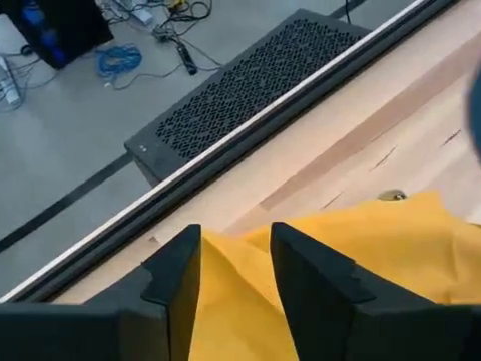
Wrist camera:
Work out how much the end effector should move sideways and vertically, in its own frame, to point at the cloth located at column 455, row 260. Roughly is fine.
0.18 metres to the right, 0.09 metres down
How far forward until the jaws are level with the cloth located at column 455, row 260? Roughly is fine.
approximately 0.12 metres
